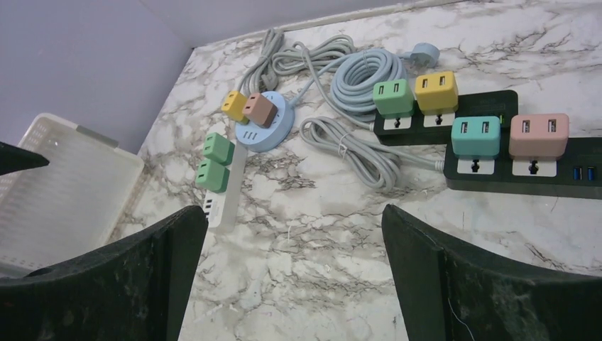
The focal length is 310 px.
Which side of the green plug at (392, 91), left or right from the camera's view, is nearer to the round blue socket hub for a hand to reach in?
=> left
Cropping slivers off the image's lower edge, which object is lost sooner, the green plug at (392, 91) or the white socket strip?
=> the white socket strip
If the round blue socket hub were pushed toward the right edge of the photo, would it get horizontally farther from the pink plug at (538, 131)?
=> no
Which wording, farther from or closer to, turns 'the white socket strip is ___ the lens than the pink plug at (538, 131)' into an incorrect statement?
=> closer to
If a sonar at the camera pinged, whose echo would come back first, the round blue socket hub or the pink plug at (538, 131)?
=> the pink plug
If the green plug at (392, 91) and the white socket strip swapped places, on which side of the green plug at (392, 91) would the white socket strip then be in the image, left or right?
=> right
